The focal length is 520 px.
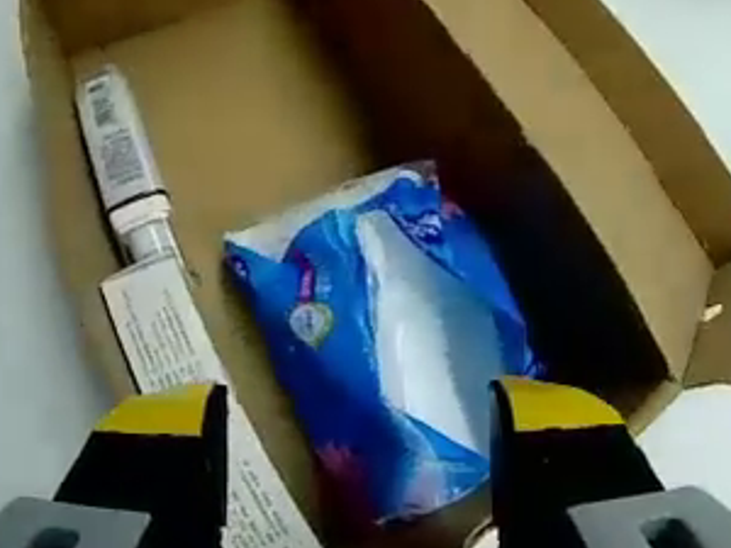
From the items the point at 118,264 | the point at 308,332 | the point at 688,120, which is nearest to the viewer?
the point at 308,332

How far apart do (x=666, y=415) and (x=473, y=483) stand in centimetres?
14.7

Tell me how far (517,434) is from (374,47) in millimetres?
195

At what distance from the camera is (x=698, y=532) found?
2.14 inches

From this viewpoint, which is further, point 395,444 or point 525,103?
point 525,103

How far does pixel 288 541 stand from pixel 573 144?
17.9 centimetres

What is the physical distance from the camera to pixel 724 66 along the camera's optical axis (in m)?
0.340

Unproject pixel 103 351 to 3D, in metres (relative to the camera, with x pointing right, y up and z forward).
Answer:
(-0.074, -0.026, 0.134)

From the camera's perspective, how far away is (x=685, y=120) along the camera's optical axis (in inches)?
9.60

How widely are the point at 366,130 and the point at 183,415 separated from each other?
0.634ft

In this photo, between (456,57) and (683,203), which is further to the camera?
(683,203)

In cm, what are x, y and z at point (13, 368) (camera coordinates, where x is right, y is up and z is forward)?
(-16.0, -5.3, 19.6)

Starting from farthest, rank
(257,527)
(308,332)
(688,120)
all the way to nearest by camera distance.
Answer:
(688,120), (308,332), (257,527)

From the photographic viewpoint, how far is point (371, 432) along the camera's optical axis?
163mm

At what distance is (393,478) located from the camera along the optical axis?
0.161m

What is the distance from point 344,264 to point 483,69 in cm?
8.8

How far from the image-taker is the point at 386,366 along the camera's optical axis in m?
0.165

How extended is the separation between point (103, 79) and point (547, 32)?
0.254m

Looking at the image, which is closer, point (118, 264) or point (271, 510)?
point (271, 510)

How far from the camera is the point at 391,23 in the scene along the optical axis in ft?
0.674

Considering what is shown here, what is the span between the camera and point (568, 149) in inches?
7.26

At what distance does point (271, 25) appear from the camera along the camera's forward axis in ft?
0.874

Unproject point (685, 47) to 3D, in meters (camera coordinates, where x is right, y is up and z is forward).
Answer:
(0.271, 0.172, 0.336)
